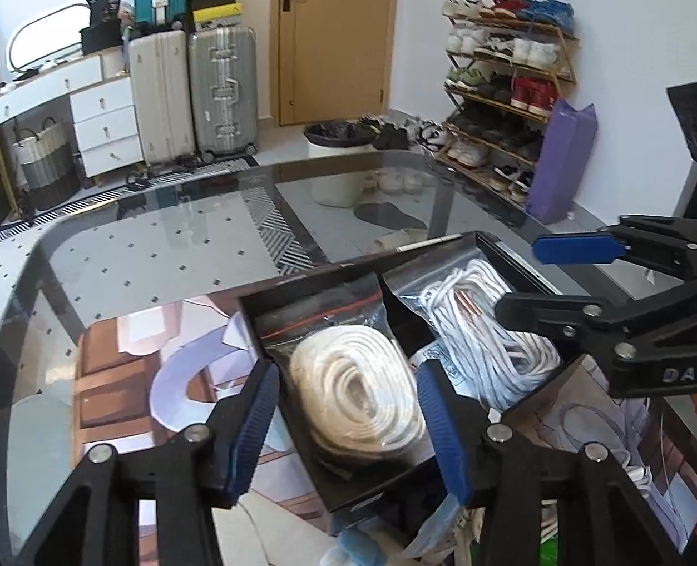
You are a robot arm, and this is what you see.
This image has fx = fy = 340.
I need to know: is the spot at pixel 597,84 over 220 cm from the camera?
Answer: No.
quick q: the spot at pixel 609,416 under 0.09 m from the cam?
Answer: No.
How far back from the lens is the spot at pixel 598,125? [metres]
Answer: ~1.108 m.
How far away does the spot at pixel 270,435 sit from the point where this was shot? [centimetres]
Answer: ~18.8 cm.
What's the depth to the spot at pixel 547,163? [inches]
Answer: ~47.7 in.
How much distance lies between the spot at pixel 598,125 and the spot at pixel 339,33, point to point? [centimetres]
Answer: ~178.4 cm.
